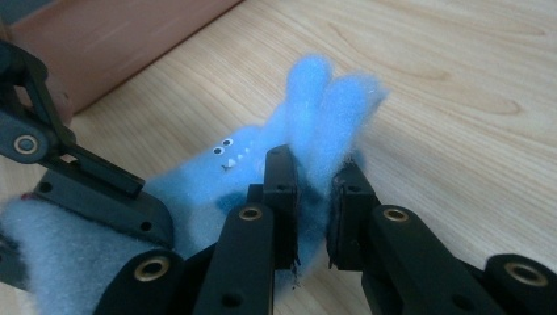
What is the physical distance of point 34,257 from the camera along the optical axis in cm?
6.7

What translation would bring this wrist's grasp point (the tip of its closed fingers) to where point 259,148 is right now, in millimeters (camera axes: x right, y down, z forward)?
(-16, -12, 5)

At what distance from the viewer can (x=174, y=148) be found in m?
0.192

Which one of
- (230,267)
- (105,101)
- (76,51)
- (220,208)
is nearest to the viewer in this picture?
(230,267)

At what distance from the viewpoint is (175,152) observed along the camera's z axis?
0.623ft

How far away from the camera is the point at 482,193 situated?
0.448 ft

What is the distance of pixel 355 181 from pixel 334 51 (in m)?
0.153

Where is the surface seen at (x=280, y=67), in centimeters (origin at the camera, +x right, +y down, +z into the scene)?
(0.2, -6.7, 21.0)

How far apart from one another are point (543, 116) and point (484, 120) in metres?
0.027

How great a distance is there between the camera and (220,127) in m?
0.193

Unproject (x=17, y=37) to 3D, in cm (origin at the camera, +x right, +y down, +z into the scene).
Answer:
(-16.0, -7.4, 17.4)

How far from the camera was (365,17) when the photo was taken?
8.61 inches

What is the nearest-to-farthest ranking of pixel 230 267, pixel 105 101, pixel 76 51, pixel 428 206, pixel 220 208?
pixel 230 267 < pixel 220 208 < pixel 428 206 < pixel 76 51 < pixel 105 101

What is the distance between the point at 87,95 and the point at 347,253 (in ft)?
0.777

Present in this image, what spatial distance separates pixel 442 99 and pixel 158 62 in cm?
22.0

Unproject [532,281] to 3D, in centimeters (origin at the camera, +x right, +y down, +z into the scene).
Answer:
(4.7, 2.2, 5.2)

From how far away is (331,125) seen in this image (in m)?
0.087

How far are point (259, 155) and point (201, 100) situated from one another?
11.5 centimetres

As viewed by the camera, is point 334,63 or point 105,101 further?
point 105,101

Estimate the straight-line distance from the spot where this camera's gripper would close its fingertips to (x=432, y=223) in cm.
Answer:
7.2

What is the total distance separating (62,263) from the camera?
0.068 meters

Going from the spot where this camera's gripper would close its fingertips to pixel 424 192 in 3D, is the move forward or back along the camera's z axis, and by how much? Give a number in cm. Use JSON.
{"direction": "forward", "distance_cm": 3.0}

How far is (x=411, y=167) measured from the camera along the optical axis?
15.0cm

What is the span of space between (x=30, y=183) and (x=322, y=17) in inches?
9.86

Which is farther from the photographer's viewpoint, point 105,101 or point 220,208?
point 105,101

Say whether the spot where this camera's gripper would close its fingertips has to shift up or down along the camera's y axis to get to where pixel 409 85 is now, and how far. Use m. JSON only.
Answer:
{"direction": "up", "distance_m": 0.053}
